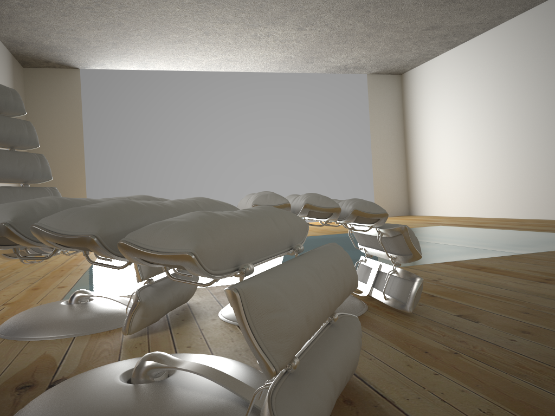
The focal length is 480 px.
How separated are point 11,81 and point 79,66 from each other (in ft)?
3.37

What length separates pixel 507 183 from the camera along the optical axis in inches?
239

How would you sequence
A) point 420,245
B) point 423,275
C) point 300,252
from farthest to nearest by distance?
point 420,245, point 423,275, point 300,252

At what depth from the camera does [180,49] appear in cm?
630

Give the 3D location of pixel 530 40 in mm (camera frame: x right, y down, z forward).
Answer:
(2955, -1788, 5603)

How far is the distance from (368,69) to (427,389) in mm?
7411

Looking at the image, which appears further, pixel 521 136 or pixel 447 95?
pixel 447 95

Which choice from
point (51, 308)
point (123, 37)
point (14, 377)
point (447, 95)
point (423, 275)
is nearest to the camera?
point (14, 377)

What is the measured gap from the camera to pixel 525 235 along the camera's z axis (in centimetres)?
391

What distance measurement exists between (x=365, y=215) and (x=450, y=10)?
478 cm

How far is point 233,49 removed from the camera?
21.1ft

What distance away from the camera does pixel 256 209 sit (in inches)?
38.5

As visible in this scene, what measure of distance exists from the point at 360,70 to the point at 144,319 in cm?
709

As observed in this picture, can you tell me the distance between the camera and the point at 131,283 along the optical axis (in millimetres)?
2583

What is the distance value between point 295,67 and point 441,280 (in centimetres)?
586

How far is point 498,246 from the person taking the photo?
129 inches

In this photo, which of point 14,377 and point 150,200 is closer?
point 150,200

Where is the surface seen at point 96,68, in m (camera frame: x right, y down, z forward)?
(-2.63, -1.81, 6.96)

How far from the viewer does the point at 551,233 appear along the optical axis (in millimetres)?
3926

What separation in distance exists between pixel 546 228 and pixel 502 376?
12.7 feet

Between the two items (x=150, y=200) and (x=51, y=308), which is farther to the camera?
(x=51, y=308)

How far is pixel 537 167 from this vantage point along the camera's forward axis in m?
5.60

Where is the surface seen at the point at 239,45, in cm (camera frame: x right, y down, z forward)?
(-50, -194, 631)
